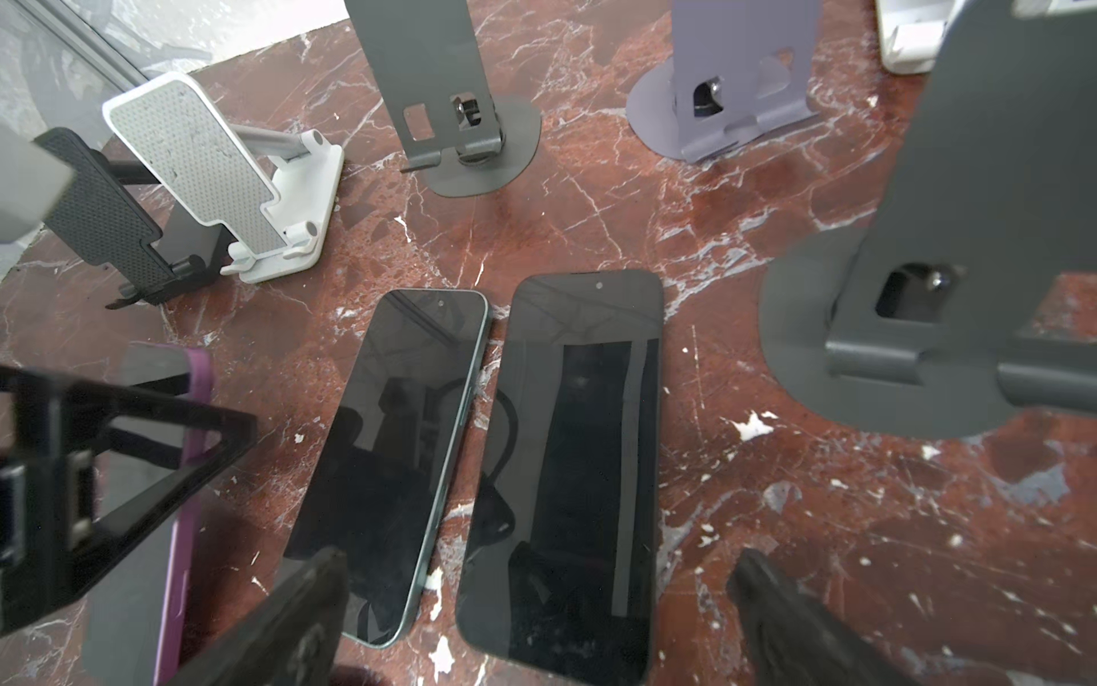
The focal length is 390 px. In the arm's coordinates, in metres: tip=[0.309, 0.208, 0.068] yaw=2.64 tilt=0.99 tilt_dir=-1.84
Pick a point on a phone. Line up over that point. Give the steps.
Phone: pixel (557, 575)
Where the gripper would land: (577, 565)
Error right in the image ~ -0.007 m
Error up in the image ~ -0.003 m
Image right, in the arm's axes = (cos(yaw), sin(yaw)) = (cos(2.64), sin(2.64)) = (-0.877, 0.481)
Image up, in the arm's axes = (-sin(yaw), cos(yaw)) = (-0.481, -0.877)
Move = error right * image right + error up * image up = -0.007 * (-0.877, 0.481) + (-0.003) * (-0.481, -0.877) = (0.008, -0.001) m
Goal = tip + move = (0.309, 0.208) + (0.008, -0.001) = (0.317, 0.207) m
Distance to move = sqrt(0.008**2 + (-0.001)**2) = 0.008 m
Already lined up (within 0.02 m)? 0.008 < 0.02, so yes
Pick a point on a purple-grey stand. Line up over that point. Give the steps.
Purple-grey stand: pixel (737, 72)
Where the gripper would land: (577, 565)
Error right in the image ~ 0.090 m
Error up in the image ~ 0.179 m
Image right, in the arm's axes = (cos(yaw), sin(yaw)) = (cos(2.64), sin(2.64)) = (-0.877, 0.481)
Image up, in the arm's axes = (-sin(yaw), cos(yaw)) = (-0.481, -0.877)
Move = error right * image right + error up * image up = 0.090 * (-0.877, 0.481) + 0.179 * (-0.481, -0.877) = (-0.165, -0.114) m
Goal = tip + move = (0.309, 0.208) + (-0.165, -0.114) = (0.144, 0.094) m
Distance to move = sqrt((-0.165)**2 + (-0.114)**2) = 0.201 m
Already lined up (within 0.02 m)? 0.201 >= 0.02, so no
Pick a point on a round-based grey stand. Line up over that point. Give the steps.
Round-based grey stand: pixel (455, 179)
Where the gripper would land: (577, 565)
Error right in the image ~ -0.069 m
Error up in the image ~ 0.209 m
Image right, in the arm's axes = (cos(yaw), sin(yaw)) = (cos(2.64), sin(2.64)) = (-0.877, 0.481)
Image up, in the arm's axes = (-sin(yaw), cos(yaw)) = (-0.481, -0.877)
Move = error right * image right + error up * image up = -0.069 * (-0.877, 0.481) + 0.209 * (-0.481, -0.877) = (-0.040, -0.216) m
Goal = tip + move = (0.309, 0.208) + (-0.040, -0.216) = (0.269, -0.008) m
Distance to move = sqrt((-0.040)**2 + (-0.216)**2) = 0.220 m
Already lined up (within 0.02 m)? 0.220 >= 0.02, so no
